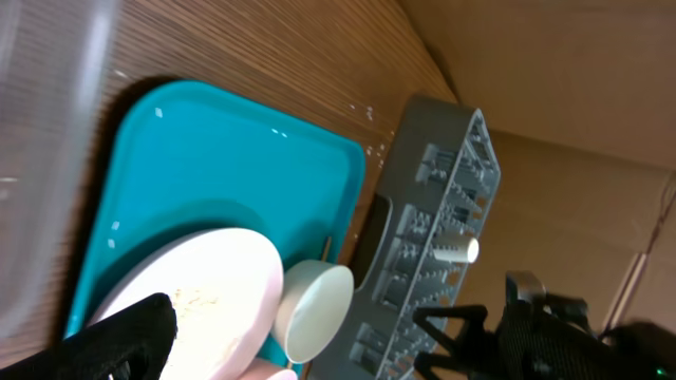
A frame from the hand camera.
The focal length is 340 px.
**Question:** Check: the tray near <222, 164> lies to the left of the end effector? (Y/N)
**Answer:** Y.

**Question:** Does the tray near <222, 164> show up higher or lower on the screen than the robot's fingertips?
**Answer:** Higher.

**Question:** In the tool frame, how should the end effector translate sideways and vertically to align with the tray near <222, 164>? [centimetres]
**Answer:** Left: 9.3 centimetres, down: 3.0 centimetres.

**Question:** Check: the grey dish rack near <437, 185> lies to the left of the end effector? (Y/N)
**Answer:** N.

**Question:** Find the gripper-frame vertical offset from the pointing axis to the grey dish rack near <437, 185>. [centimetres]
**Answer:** Down: 13.5 centimetres.

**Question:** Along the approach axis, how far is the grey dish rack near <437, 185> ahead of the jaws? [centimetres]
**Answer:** ~37.1 centimetres.

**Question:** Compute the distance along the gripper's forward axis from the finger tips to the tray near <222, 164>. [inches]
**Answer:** ~7.3 inches.

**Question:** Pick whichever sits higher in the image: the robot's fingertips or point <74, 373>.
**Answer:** The robot's fingertips.

